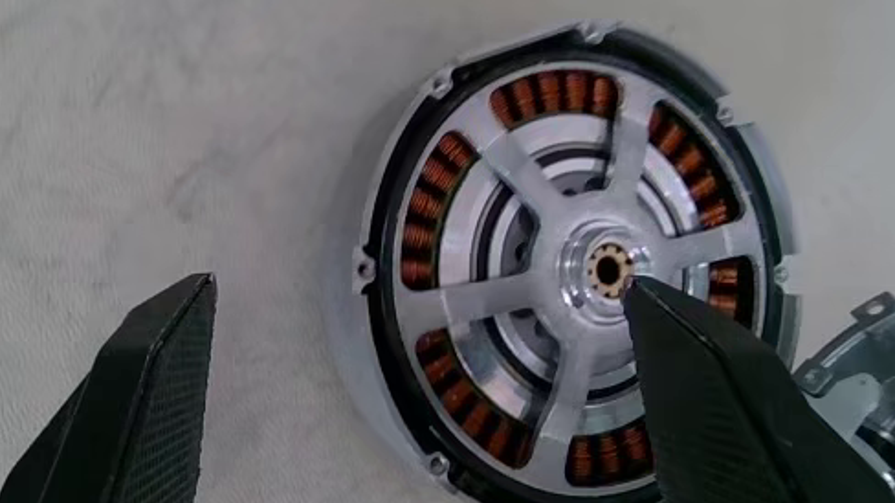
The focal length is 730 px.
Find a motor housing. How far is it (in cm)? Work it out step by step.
Position in the image: (567, 287)
Opposite edges: (407, 461), (721, 84)
Size in pixels = √((721 − 407)² + (461 − 84)²) = 491 px
Physical size ≈ 9.3 cm
Distance = focal length × physical size ÷ size in pixels = 730 × 9.3 ÷ 491 = 13.8 cm
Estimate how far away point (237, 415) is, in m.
0.140
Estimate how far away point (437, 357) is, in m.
0.134
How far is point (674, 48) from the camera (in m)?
0.139
